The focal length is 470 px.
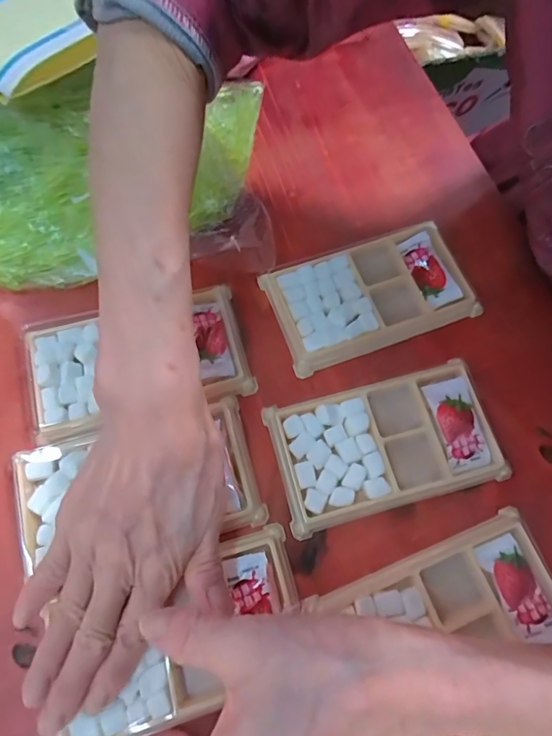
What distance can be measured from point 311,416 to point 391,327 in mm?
82

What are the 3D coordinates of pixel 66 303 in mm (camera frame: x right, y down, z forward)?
(-141, -44, 314)

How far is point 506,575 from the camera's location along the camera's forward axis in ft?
0.847

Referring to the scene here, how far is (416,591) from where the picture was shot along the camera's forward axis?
0.257 metres

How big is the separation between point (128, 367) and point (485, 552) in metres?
0.221

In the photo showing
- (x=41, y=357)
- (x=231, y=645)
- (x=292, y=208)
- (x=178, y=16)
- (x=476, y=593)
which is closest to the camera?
(x=231, y=645)

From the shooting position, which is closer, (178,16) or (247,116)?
(178,16)

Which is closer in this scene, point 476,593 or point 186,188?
point 186,188

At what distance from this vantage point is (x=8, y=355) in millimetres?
305

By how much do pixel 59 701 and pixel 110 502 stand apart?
9.7cm

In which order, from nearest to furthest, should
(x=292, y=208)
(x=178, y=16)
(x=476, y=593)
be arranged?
1. (x=178, y=16)
2. (x=476, y=593)
3. (x=292, y=208)

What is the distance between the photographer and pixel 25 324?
306mm

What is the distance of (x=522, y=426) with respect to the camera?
0.988ft

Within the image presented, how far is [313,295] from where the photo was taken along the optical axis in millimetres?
319

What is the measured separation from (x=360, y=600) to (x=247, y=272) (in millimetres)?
217

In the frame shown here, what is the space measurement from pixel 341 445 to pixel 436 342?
0.336ft

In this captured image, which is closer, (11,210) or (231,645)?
(231,645)

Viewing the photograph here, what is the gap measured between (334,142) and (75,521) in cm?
33.5

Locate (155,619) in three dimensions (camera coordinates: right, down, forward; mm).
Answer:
(-54, 112, 208)

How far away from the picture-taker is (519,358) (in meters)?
0.318

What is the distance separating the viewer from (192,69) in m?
0.219

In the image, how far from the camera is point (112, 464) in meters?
0.225

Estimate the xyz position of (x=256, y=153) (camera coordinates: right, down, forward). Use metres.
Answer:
(-0.016, -0.170, 0.370)
